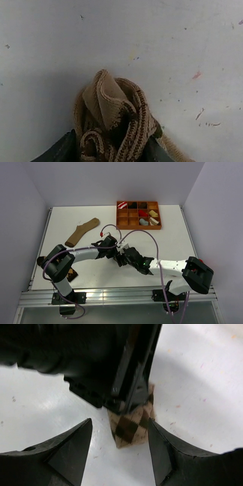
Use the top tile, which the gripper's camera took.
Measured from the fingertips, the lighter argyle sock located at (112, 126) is 0.019 m away.
